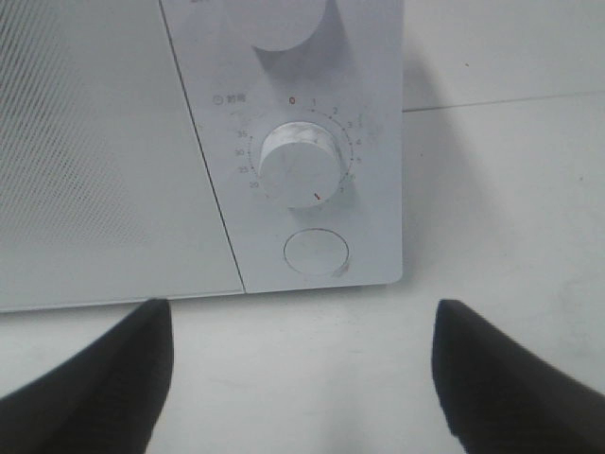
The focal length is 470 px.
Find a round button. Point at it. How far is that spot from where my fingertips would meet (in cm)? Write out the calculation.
Where the fingertips would meet: pixel (303, 332), depth ~ 12.0 cm
Round button: pixel (316, 251), depth ~ 25.9 cm
Forward = object depth - fingertip depth = 25.9 - 12.0 = 13.9 cm
Right of the fingertips ~ 0.7 cm
Down from the fingertips ~ -0.8 cm
Total distance = sqrt(forward**2 + right**2 + down**2) = sqrt(13.9**2 + 0.7**2 + (-0.8)**2) = 13.9 cm
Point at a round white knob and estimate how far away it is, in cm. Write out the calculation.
Position in the image: (301, 163)
Edges: (301, 122), (301, 207)
Apparent size = 207 - 122 = 85 px
Physical size ~ 3.9 cm
Distance from the camera = focal length * physical size / apparent size = 470 * 3.9 / 85 = 21.6 cm
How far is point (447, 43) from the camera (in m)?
0.60
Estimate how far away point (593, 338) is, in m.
0.24
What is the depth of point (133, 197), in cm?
24.2
